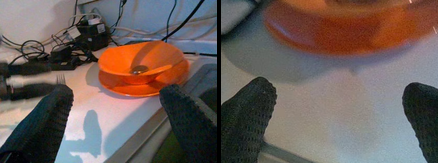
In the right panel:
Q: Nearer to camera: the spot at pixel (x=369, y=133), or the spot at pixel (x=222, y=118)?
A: The spot at pixel (x=222, y=118)
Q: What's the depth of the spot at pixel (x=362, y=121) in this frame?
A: 0.177 metres
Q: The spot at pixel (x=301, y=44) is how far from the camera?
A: 0.224 metres
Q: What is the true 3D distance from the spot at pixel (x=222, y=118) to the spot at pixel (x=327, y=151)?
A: 0.113 metres
